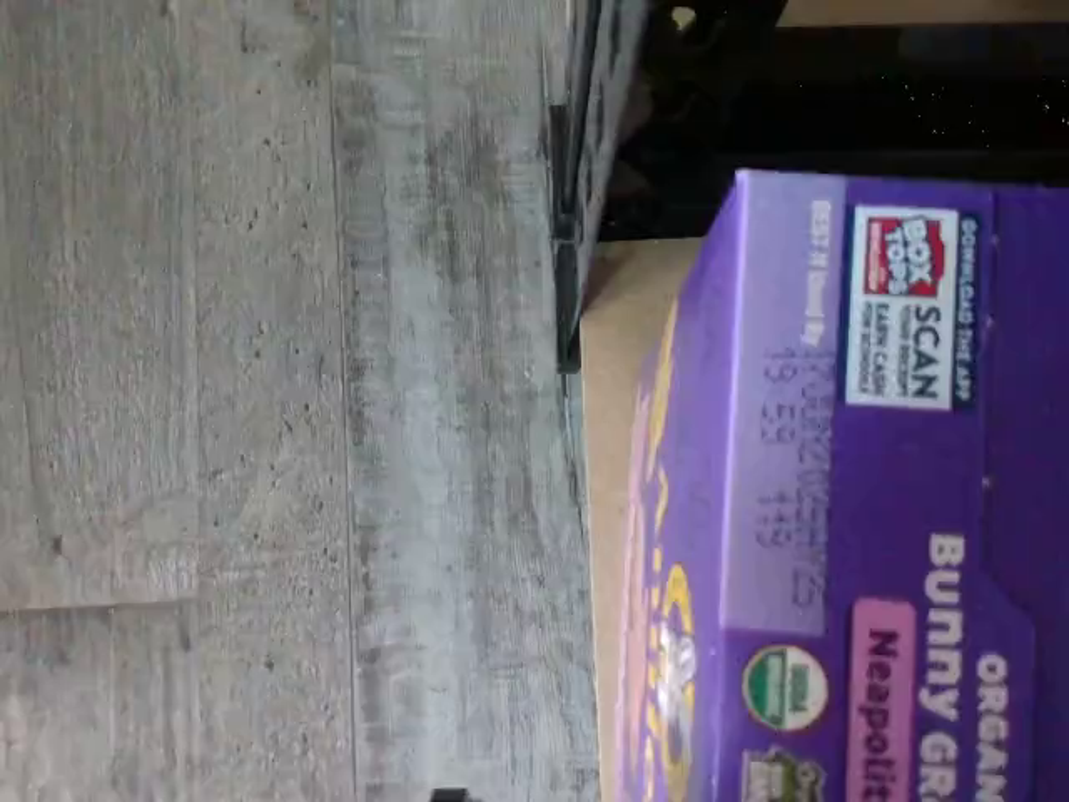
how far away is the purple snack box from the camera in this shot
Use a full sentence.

The purple snack box sits 12.1 cm from the camera.

